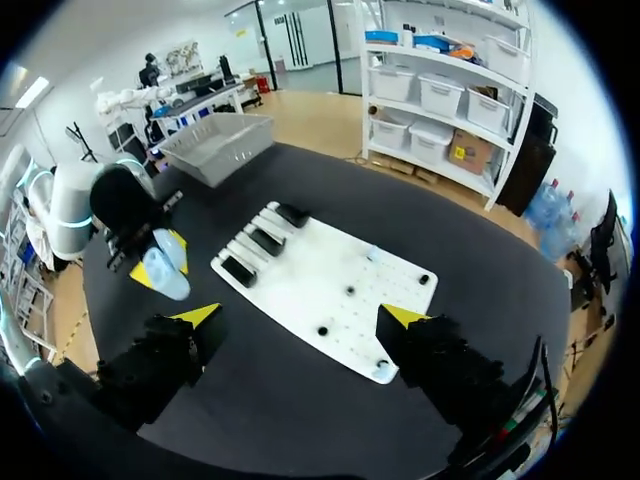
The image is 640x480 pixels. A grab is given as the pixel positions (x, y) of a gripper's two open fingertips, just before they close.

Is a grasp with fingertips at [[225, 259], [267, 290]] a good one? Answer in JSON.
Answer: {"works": true}

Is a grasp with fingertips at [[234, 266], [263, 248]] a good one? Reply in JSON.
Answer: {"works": false, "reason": "finger_hits_object"}

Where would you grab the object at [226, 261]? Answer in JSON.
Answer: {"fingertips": [[233, 288], [252, 265]]}

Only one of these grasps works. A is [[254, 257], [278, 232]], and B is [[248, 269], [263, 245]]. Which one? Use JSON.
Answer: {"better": "A", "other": "finger_hits_object"}

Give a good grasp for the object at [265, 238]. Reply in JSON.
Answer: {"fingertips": [[260, 257], [278, 236]]}

